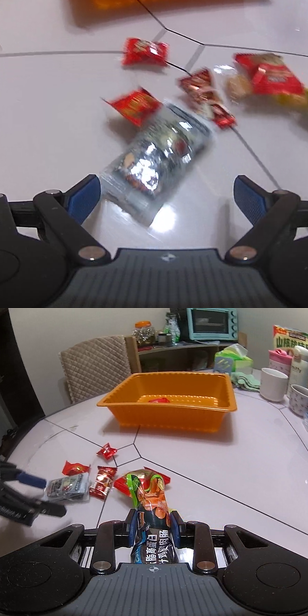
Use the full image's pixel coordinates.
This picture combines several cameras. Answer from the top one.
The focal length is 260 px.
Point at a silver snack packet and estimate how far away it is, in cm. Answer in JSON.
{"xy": [157, 159], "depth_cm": 16.8}
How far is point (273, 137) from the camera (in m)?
0.215
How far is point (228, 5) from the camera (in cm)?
31.7
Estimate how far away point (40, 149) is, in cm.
18.6
